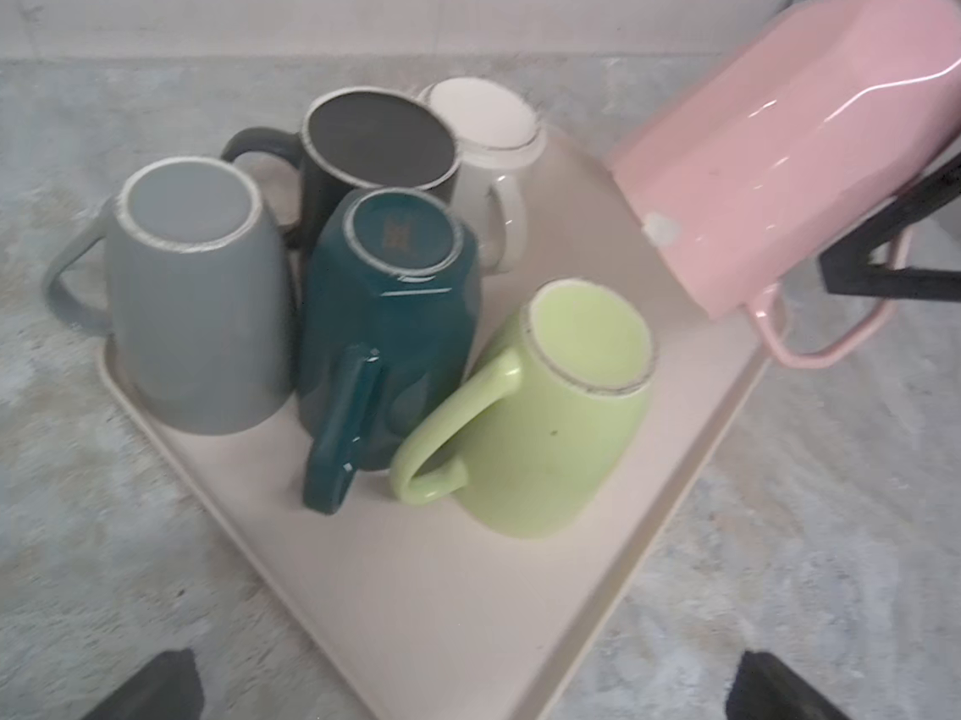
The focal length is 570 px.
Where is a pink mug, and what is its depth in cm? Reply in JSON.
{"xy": [833, 107], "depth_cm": 19.1}
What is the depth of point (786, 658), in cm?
27.9
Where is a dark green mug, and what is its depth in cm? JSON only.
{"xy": [393, 277], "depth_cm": 20.8}
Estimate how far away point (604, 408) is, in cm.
21.3
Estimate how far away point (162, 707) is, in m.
0.080
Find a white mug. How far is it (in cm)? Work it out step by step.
Position in the image: (494, 122)
Opposite edges: (472, 77), (523, 253)
Apparent span = sqrt((523 - 472)**2 + (253 - 77)**2) = 183 px
Actual span ~ 11.1 cm
Depth = focal length * actual span / apparent span = 570 * 11.1 / 183 = 34.6 cm
